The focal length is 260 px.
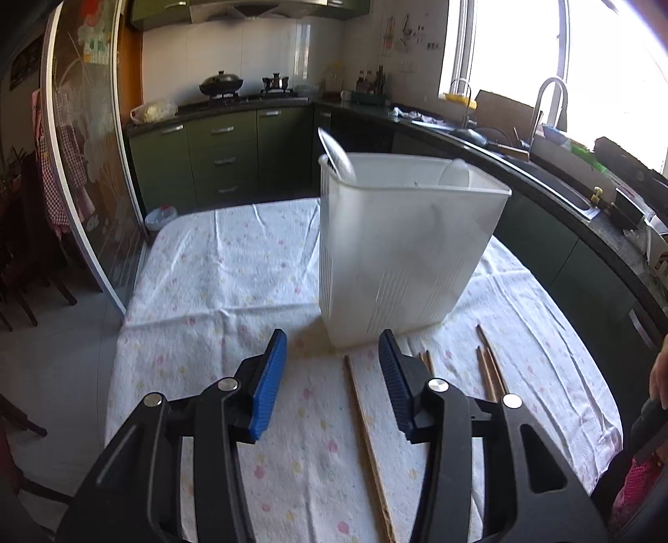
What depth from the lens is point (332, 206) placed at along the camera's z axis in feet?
0.479

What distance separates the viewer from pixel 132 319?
0.227 meters

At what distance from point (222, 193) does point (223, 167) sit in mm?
201

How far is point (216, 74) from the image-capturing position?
1.429 m

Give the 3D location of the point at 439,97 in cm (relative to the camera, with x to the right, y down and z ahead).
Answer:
(65.9, -108.3, 120.0)

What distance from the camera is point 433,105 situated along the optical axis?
126.9 cm

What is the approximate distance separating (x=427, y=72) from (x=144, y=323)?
1836mm

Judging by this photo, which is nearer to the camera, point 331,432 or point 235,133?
point 331,432

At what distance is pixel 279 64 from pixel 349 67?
1.967 feet

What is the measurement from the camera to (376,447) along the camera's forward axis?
0.541 feet

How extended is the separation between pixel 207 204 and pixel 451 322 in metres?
1.829

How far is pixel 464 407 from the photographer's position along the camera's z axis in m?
0.061

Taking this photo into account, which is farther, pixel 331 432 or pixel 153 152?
pixel 153 152

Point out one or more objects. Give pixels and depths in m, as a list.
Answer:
- spoon (338, 157): 0.133 m
- dark counter (534, 188): 0.486 m
- cloth-covered table (217, 284): 0.281 m
- white translucent plastic utensil holder (401, 251): 0.162 m

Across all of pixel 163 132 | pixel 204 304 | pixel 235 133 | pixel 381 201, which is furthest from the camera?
pixel 235 133

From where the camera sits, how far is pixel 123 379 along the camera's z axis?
0.174 metres

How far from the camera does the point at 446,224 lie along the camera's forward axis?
0.156m

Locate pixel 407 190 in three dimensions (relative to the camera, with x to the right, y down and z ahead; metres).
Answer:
(0.041, -0.045, 0.130)
